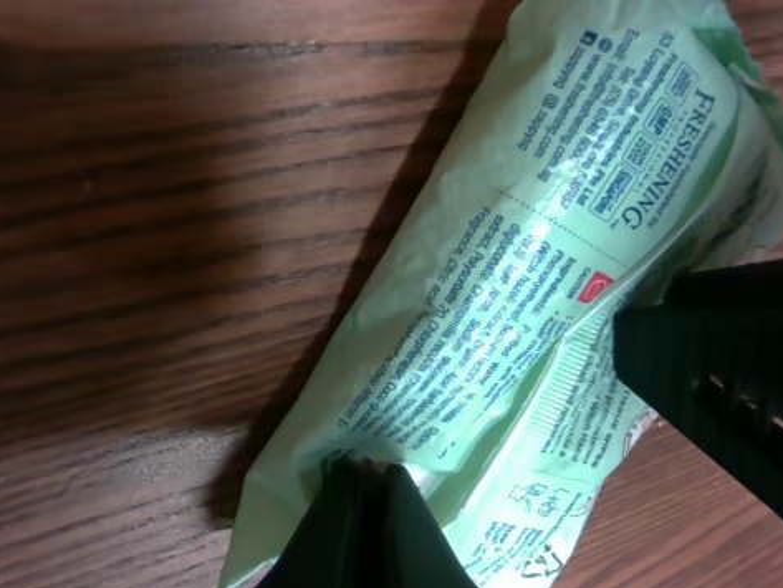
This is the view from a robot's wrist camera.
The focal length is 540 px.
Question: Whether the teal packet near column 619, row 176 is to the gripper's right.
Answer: Yes.

